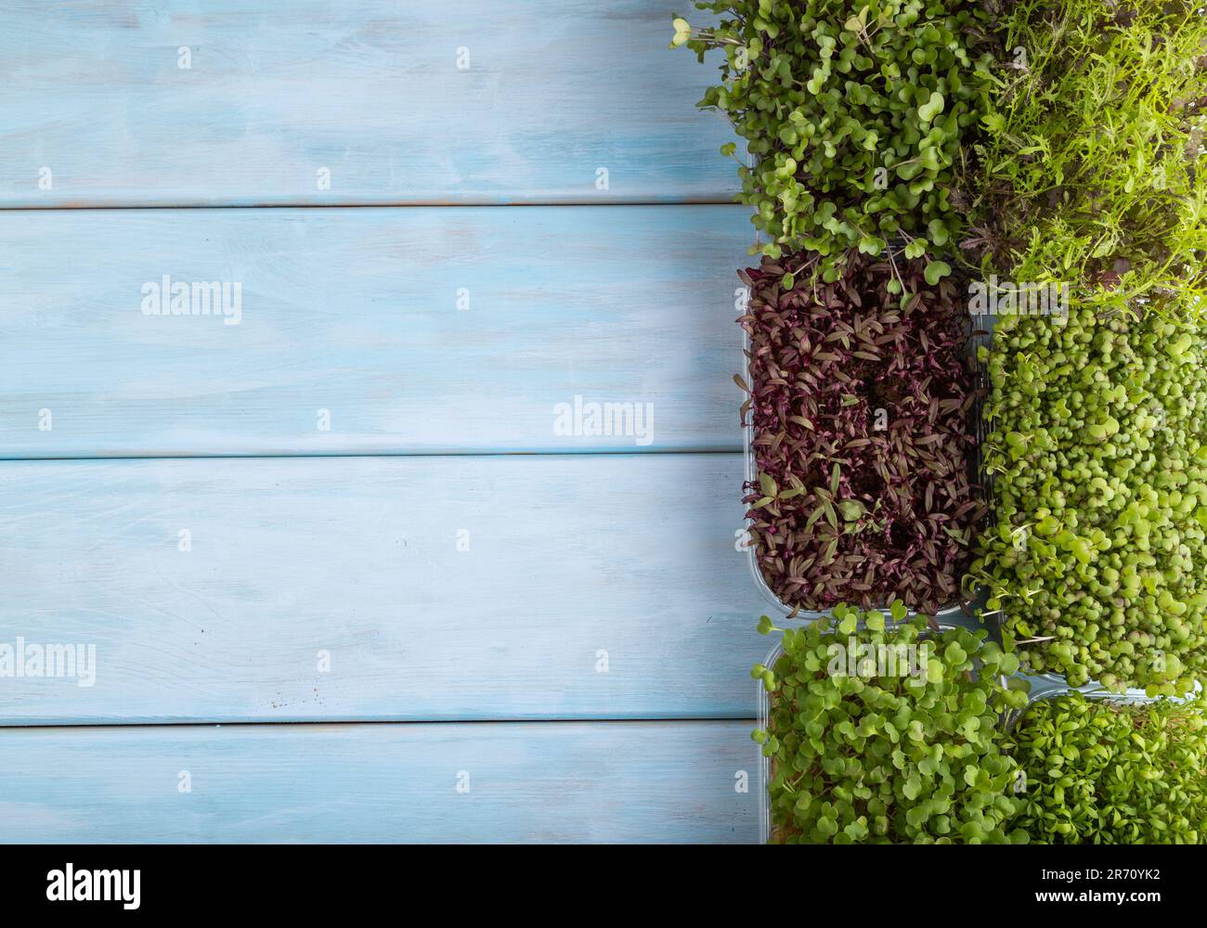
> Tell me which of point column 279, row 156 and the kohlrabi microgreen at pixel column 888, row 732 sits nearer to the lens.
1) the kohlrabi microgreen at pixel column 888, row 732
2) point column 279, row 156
1)
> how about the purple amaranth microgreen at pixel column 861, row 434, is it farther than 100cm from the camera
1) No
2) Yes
1)
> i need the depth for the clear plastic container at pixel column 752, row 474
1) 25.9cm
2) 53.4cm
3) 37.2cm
2)
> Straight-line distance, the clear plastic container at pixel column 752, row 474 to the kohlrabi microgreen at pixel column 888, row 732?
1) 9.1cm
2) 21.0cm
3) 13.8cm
3)
